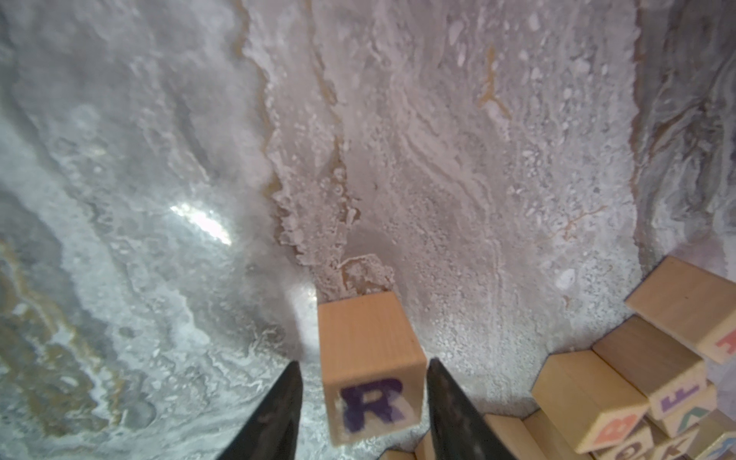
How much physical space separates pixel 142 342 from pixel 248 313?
3.4cm

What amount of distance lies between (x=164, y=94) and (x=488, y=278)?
119 millimetres

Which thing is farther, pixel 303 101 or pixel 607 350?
pixel 607 350

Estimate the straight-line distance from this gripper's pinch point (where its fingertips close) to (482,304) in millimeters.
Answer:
57

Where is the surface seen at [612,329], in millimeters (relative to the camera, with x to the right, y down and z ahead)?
(137, 53, 142)

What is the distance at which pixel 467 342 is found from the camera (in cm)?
12.0

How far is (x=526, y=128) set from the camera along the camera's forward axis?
8.4 centimetres

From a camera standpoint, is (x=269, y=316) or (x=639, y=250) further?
(x=639, y=250)

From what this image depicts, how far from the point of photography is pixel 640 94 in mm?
88

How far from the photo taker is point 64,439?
0.305 ft

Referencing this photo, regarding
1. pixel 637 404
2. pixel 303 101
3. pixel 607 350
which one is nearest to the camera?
pixel 303 101

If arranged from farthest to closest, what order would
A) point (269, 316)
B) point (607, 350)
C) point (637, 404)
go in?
point (607, 350)
point (637, 404)
point (269, 316)

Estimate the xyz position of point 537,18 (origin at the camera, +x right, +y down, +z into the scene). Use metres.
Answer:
(0.048, -0.054, 0.072)

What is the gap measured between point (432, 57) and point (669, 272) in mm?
151

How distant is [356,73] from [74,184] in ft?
0.246

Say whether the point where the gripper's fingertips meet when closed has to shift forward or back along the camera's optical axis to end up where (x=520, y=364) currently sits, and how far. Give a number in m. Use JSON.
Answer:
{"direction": "forward", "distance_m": 0.041}

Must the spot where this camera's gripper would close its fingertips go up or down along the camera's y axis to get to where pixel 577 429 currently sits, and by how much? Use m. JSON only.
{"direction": "down", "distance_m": 0.040}

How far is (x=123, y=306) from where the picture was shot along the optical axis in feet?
0.257

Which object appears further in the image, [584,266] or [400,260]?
[584,266]

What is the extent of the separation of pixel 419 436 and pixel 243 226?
0.142m

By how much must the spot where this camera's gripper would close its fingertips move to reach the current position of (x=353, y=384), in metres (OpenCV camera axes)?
(-0.003, -0.010, -0.025)

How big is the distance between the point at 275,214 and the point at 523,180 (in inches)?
3.35

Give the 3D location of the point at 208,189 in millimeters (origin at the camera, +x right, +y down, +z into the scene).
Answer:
(-43, -10, 71)

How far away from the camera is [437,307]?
107mm

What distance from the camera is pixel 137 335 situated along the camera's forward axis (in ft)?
0.272

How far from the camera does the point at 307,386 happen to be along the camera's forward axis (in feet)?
0.357

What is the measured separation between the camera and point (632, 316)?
14.0 centimetres
